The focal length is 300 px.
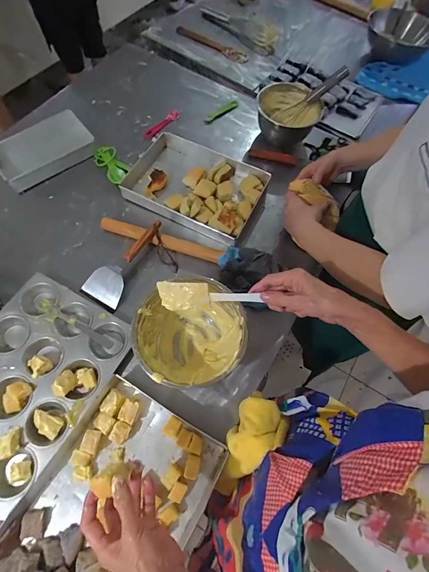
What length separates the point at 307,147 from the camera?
82.3cm

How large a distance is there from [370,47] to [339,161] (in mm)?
675

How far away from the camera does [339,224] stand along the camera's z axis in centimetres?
64.9

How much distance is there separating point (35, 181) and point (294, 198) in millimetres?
615

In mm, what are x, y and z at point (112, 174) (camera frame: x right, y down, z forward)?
(-259, -284, 764)

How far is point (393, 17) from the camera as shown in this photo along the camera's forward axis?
1016 millimetres

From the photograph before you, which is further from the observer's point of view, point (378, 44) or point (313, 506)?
point (378, 44)

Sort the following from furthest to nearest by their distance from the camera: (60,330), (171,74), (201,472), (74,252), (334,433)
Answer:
1. (171,74)
2. (74,252)
3. (60,330)
4. (201,472)
5. (334,433)

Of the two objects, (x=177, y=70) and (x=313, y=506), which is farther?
(x=177, y=70)

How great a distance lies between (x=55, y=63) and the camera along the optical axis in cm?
168.7

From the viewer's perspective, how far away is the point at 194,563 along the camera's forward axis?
2.048ft

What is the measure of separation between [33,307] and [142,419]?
0.310m

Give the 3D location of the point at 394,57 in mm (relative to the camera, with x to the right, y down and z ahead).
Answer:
(577, -732, 963)

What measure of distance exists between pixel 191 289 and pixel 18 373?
1.166 ft

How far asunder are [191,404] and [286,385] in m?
0.795

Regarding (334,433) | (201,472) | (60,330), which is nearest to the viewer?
(334,433)

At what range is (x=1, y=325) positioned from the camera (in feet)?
1.873

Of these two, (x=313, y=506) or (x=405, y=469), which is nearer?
(x=405, y=469)

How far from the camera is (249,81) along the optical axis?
980 mm

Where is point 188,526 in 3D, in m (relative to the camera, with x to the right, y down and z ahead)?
(-0.040, 0.379, 0.475)

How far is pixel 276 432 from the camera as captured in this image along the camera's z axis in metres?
0.449

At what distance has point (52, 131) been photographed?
76.1cm

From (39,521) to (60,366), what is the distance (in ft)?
0.768
